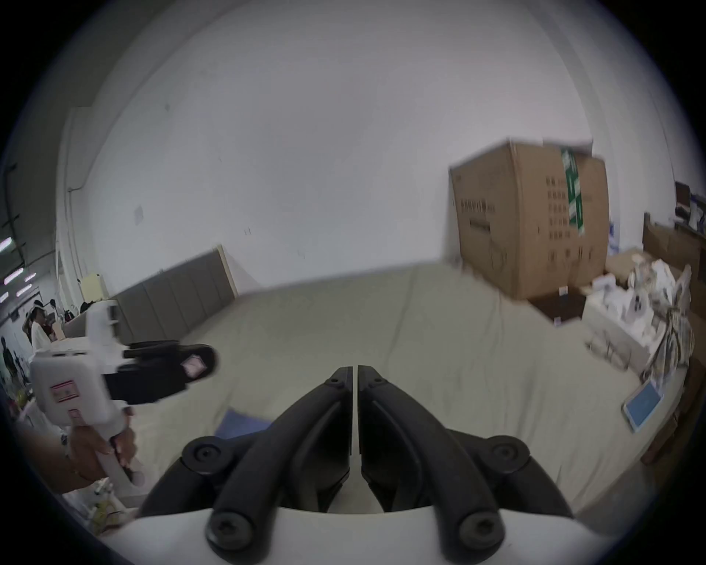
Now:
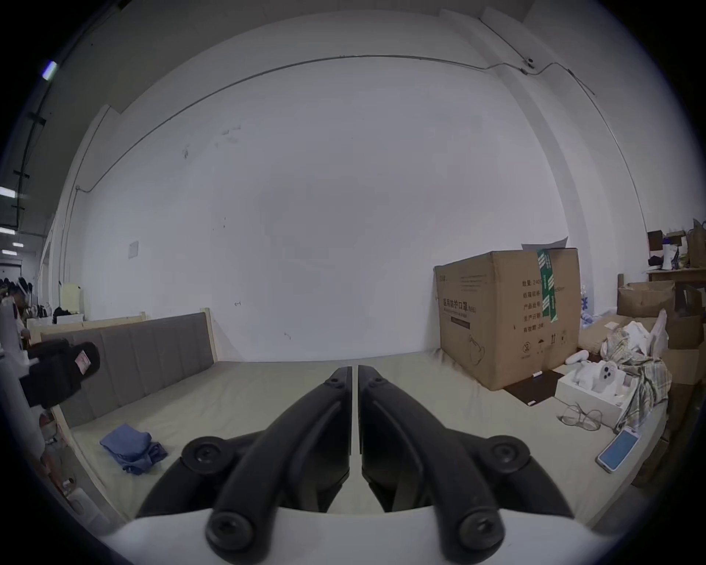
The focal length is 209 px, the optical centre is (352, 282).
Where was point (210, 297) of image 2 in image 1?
[220, 233]
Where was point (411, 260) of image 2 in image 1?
[422, 162]
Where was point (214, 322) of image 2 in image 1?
[228, 257]
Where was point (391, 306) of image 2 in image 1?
[405, 212]
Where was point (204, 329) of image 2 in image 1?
[219, 266]
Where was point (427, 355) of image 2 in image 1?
[446, 265]
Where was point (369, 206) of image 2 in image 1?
[370, 110]
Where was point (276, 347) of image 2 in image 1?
[291, 268]
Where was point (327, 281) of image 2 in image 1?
[335, 192]
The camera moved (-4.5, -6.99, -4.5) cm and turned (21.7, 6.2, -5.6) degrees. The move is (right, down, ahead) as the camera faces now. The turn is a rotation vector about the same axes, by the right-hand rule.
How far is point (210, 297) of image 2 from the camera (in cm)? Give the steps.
In image 1: (220, 233)
Lens distortion: too large to triangulate
Depth ≈ 123.9 cm
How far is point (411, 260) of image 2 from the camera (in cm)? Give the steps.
In image 1: (422, 162)
Lens distortion: too large to triangulate
Depth ≈ 120.5 cm
